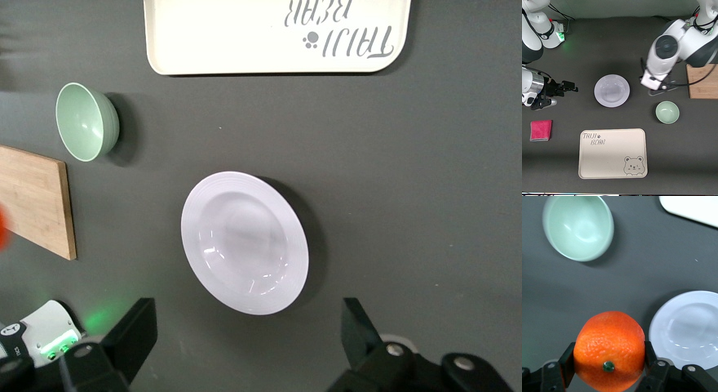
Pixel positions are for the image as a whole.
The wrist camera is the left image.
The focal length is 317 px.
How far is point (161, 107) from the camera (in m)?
0.512
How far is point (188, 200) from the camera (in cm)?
48.2
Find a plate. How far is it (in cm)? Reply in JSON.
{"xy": [245, 252], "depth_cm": 48.3}
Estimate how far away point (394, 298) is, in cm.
40.0
